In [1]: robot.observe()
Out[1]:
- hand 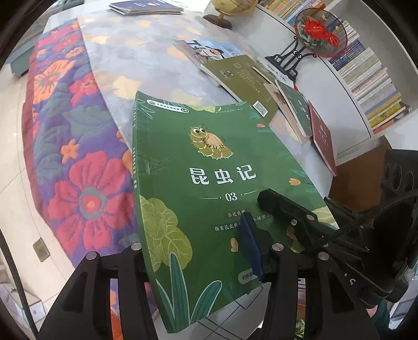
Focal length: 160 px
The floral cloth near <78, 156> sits 11 centimeters from the camera.
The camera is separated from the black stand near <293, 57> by 39 centimeters.
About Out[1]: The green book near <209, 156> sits 13 centimeters from the camera.
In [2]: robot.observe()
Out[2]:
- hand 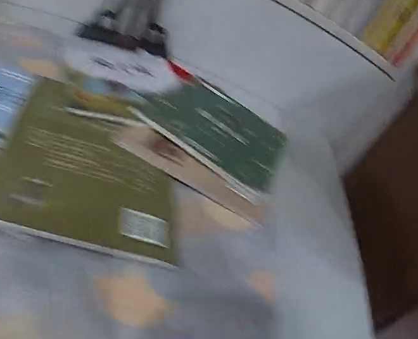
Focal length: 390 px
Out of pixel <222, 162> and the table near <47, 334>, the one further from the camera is pixel <222, 162>.
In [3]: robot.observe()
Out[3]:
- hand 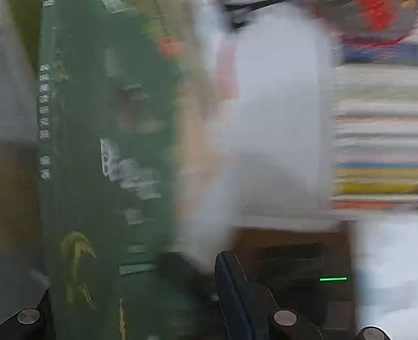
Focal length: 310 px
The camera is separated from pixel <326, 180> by 56 centimeters.
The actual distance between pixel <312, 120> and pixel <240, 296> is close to 48 centimeters.
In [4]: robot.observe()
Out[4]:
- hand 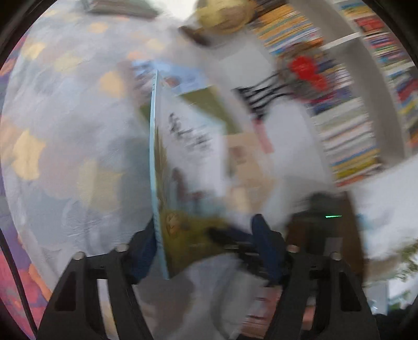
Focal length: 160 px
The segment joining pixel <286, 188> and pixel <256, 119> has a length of 26 centimeters.
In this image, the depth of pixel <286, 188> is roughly 51 centimeters.
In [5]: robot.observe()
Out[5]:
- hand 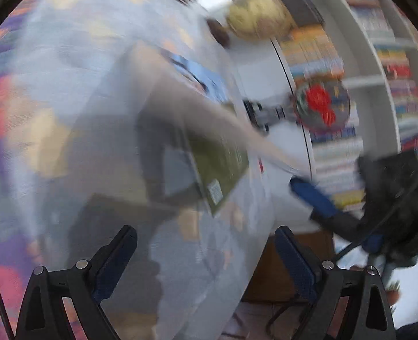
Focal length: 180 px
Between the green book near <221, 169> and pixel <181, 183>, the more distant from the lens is the green book near <221, 169>.
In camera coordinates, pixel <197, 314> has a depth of 20 centimeters.
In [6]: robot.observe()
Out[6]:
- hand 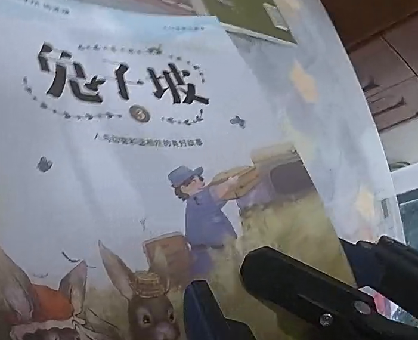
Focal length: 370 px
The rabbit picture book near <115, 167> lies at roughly 14 centimeters from the camera.
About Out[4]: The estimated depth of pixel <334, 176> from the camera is 44 centimeters.
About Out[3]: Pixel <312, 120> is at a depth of 52 centimeters.
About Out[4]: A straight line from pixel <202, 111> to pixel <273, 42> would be 47 centimeters long.
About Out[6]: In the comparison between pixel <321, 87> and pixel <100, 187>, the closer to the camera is pixel <100, 187>.
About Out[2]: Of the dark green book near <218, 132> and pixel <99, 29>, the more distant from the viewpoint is pixel <99, 29>.
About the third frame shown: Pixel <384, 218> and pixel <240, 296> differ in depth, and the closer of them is pixel <240, 296>.
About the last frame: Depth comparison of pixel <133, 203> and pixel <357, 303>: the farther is pixel <133, 203>.
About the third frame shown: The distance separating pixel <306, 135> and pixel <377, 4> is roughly 27 centimeters.
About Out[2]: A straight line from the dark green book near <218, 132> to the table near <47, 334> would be 31 centimeters long.
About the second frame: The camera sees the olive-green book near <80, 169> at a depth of 31 centimeters.
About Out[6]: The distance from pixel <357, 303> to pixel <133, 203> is 9 centimeters.
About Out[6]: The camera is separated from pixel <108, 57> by 17 centimeters.
